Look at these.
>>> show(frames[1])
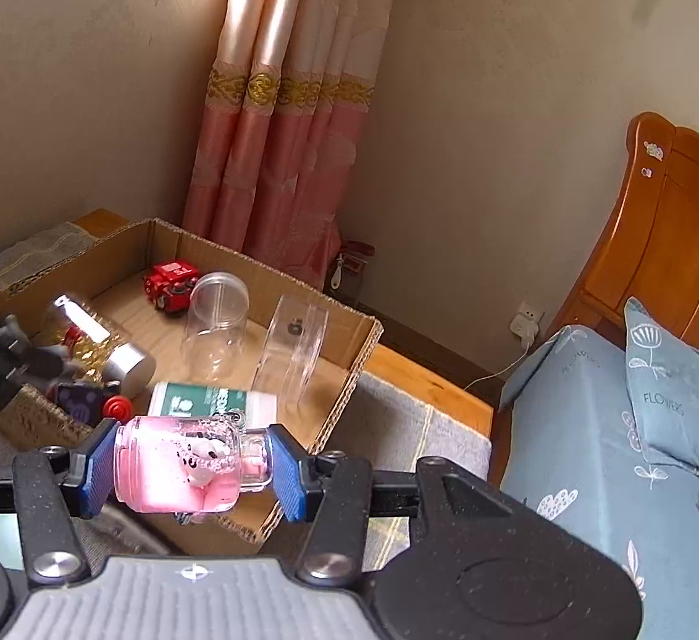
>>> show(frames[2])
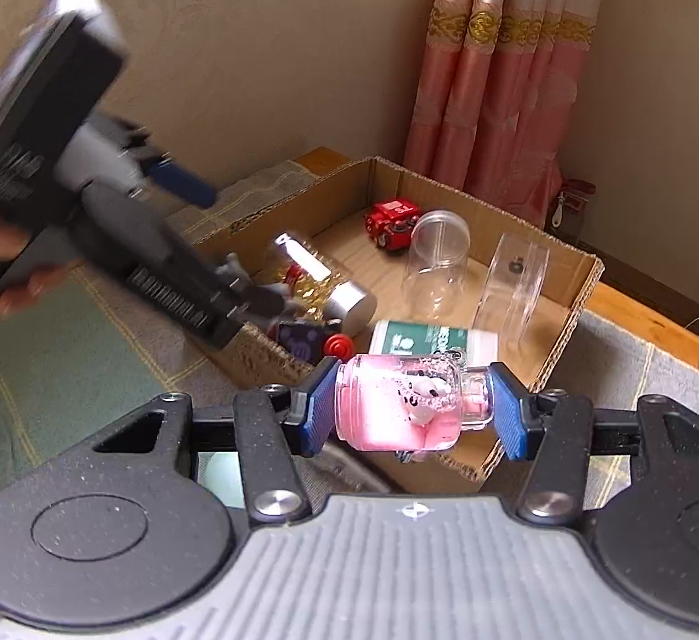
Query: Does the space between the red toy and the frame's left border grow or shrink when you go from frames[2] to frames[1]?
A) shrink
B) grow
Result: A
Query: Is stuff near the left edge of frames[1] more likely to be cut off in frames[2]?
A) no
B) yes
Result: A
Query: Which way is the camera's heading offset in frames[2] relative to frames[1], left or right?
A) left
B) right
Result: A
